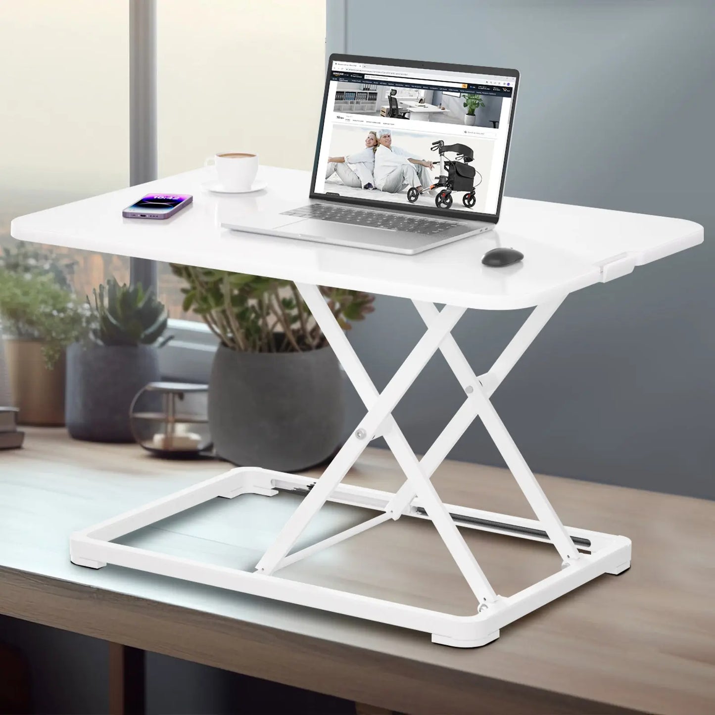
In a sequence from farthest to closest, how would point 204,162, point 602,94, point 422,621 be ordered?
point 204,162
point 602,94
point 422,621

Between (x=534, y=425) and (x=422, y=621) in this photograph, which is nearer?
(x=422, y=621)

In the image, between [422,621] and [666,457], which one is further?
[666,457]

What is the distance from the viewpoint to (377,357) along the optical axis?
15.4 ft

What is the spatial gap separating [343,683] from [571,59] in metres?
1.61

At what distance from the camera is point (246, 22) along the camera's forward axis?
4.79 m

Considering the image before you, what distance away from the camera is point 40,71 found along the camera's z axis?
5066 mm

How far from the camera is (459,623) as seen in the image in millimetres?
2963

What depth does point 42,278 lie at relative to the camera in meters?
5.03

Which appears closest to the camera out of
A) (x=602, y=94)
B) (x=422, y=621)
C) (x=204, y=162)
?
(x=422, y=621)

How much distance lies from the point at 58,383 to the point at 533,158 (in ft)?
4.57

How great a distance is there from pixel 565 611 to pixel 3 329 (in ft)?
7.02

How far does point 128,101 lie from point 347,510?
145cm

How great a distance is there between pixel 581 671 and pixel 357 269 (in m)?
0.66

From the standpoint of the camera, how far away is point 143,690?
3.97m

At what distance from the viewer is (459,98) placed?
3.28 m

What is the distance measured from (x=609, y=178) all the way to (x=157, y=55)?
1298 millimetres

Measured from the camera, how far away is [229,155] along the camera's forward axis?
360cm

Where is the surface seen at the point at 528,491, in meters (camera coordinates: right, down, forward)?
(0.27, 0.21, 3.33)

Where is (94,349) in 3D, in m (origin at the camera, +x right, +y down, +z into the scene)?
(-0.61, -0.02, 4.90)

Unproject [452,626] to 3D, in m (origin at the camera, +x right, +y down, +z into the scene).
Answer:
(0.13, 0.38, 2.97)

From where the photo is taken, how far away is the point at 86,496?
4232mm

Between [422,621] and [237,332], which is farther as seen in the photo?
[237,332]
